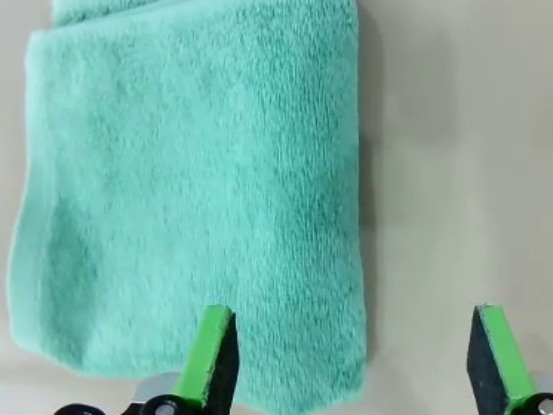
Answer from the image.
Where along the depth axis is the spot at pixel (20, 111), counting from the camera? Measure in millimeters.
287 mm from the camera.
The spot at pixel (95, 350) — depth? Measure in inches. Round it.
Close to 9 in.
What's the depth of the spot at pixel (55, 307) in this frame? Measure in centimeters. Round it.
Roughly 24 cm from the viewpoint.
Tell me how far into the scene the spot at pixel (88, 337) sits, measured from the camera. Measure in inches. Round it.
Estimated at 9 in.
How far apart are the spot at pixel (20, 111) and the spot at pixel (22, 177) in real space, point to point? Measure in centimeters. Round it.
Roughly 4 cm.
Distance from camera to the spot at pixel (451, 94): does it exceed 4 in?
yep
